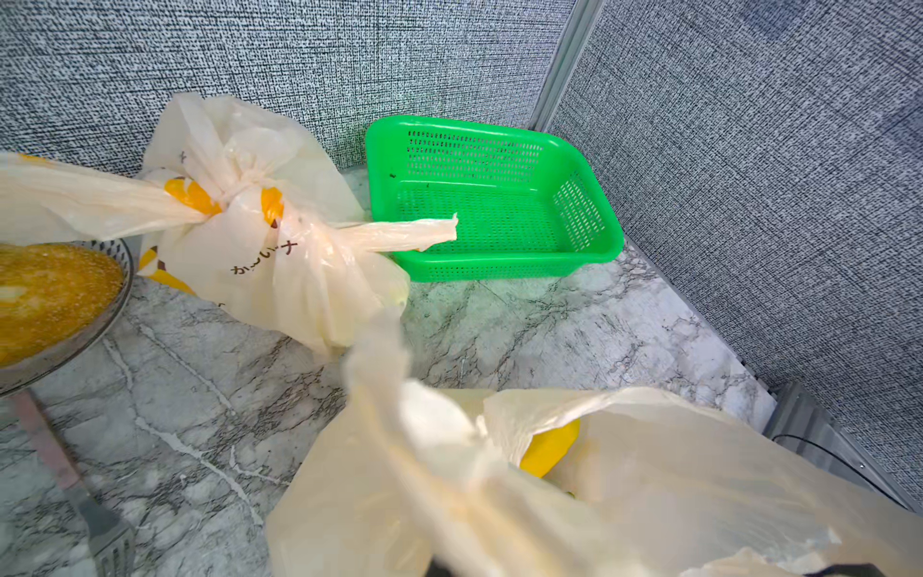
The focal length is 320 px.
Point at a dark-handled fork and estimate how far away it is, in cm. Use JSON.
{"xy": [110, 532], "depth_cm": 26.3}
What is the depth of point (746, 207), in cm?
54.2
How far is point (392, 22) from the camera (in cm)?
45.3
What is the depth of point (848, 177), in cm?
44.3
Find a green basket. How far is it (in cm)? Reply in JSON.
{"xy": [517, 183], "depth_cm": 61.2}
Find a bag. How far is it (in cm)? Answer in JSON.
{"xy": [242, 207], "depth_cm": 20.9}
